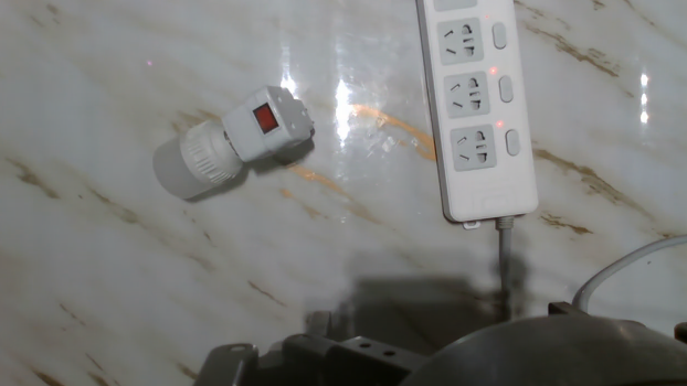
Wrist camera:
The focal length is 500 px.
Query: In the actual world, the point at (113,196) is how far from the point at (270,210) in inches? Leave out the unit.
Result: 5.2
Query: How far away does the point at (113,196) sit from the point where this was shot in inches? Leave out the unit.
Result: 16.7
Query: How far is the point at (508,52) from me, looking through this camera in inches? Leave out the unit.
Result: 15.4
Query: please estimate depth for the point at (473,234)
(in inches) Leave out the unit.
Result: 16.7
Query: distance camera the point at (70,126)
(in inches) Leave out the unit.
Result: 16.7
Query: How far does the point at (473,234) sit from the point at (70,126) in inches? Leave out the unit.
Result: 13.9
